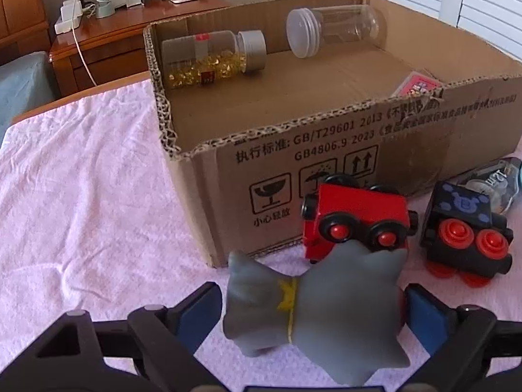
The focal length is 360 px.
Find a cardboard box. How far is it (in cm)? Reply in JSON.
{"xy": [246, 143], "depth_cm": 13.9}
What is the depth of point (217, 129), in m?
0.26
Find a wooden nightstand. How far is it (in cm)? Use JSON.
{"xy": [113, 41], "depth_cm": 68.3}
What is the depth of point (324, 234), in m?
0.16
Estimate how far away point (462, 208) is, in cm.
18.8
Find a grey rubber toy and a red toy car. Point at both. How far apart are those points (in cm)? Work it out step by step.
Grey rubber toy: at (340, 311), depth ≈ 12.4 cm
Red toy car: at (340, 213), depth ≈ 15.3 cm
Offset across the image ≈ 3.5 cm
Depth offset = 15.3 - 12.4 = 2.9 cm
Distance = sqrt(offset across the image^2 + depth offset^2) = sqrt(3.5^2 + 2.9^2) = 4.5 cm
